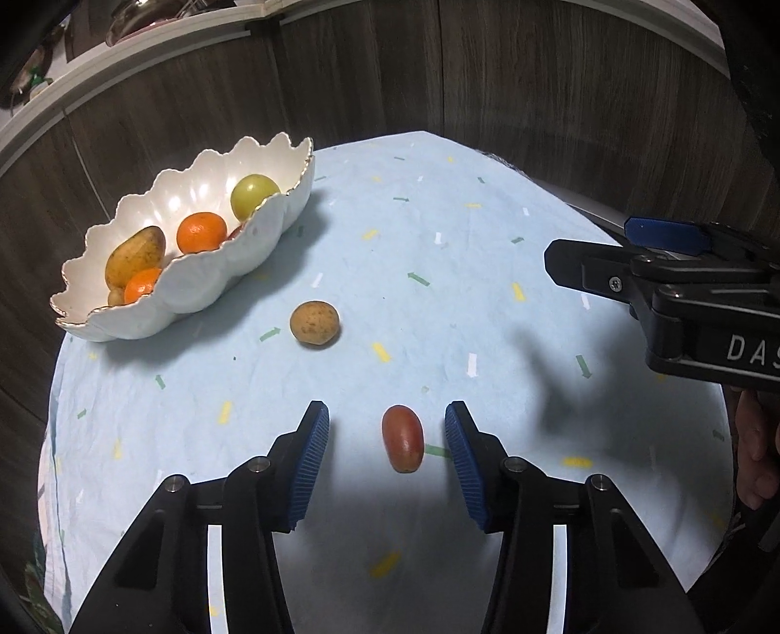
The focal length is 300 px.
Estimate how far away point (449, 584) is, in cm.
8.8
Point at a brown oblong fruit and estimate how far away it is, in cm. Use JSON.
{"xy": [402, 430], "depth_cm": 12.2}
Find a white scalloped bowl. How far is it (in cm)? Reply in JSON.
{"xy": [193, 280], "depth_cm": 14.1}
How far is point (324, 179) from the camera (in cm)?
31.0
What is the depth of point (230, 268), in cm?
16.5
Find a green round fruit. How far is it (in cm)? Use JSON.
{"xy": [253, 188], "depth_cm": 22.0}
